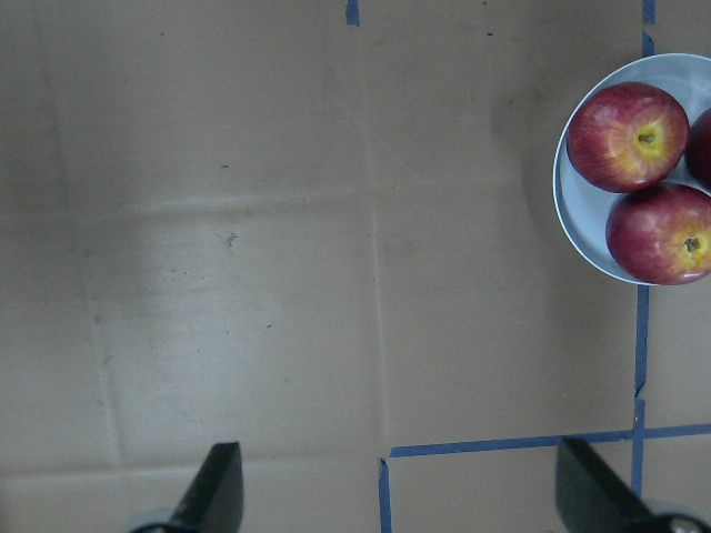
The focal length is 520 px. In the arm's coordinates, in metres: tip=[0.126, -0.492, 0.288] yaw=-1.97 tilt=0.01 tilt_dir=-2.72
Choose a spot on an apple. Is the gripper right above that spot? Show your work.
Apple: at (628, 133)
Going straight down, the gripper lands at: (370, 296)
Gap right in the picture ≈ 0.177 m
Gap up in the picture ≈ 0.123 m
Picture right, in the arm's axes = (cos(yaw), sin(yaw)) = (cos(-1.97), sin(-1.97)) = (-0.389, -0.921)
Picture up, in the arm's axes = (-sin(yaw), cos(yaw)) = (0.921, -0.389)
Move = gap right × picture right + gap up × picture up = 0.177 × (-0.389, -0.921) + 0.123 × (0.921, -0.389) = (0.044, -0.211) m
Target = tip + move = (0.126, -0.492) + (0.044, -0.211) = (0.170, -0.703) m
Length of the move = √(0.044² + (-0.211)²) = 0.216 m
Lined up (within 0.02 m)? 0.216 ≥ 0.02, so no
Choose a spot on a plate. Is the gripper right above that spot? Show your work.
Plate: at (583, 205)
Going straight down, the gripper lands at: (370, 296)
Gap right in the picture ≈ 0.176 m
Gap up in the picture ≈ 0.074 m
Picture right, in the arm's axes = (cos(yaw), sin(yaw)) = (cos(-1.97), sin(-1.97)) = (-0.389, -0.921)
Picture up, in the arm's axes = (-sin(yaw), cos(yaw)) = (0.921, -0.389)
Move = gap right × picture right + gap up × picture up = 0.176 × (-0.389, -0.921) + 0.074 × (0.921, -0.389) = (0.000, -0.191) m
Target = tip + move = (0.126, -0.492) + (0.000, -0.191) = (0.126, -0.683) m
Length of the move = √(0.000² + (-0.191)²) = 0.191 m
Lined up (within 0.02 m)? 0.191 ≥ 0.02, so no
